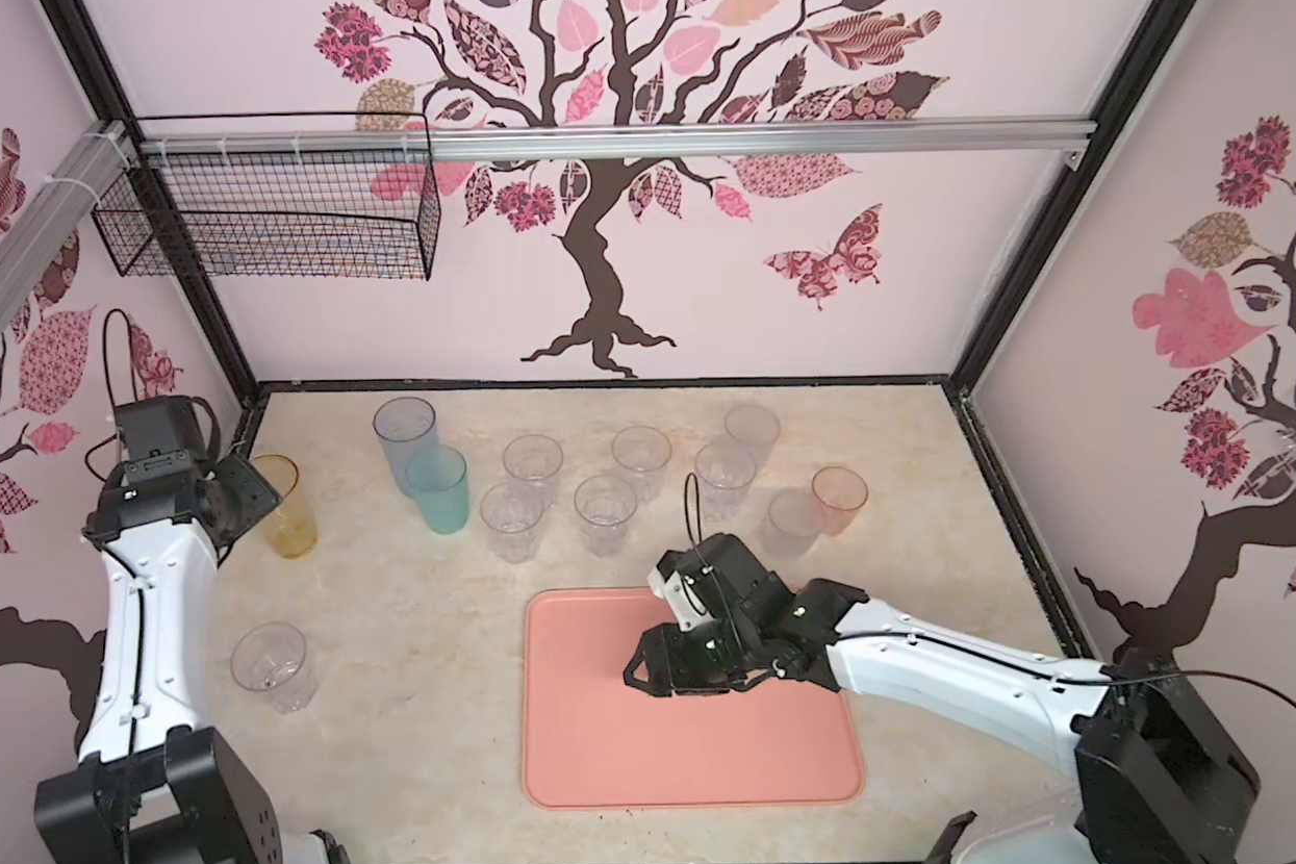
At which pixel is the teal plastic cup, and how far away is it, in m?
(439, 477), 1.083 m
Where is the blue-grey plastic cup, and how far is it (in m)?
(405, 427), 1.043 m
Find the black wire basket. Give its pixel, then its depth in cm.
(374, 214), 81.1 cm
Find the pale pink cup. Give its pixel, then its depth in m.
(794, 523), 1.051 m
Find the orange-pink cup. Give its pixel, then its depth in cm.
(840, 492), 100.6 cm
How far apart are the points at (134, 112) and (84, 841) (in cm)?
83.9
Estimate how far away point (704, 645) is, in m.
0.723
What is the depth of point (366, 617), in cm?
97.4
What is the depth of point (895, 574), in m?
1.016
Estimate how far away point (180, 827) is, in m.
0.447
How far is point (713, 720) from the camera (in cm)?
88.7
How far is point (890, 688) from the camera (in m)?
0.568
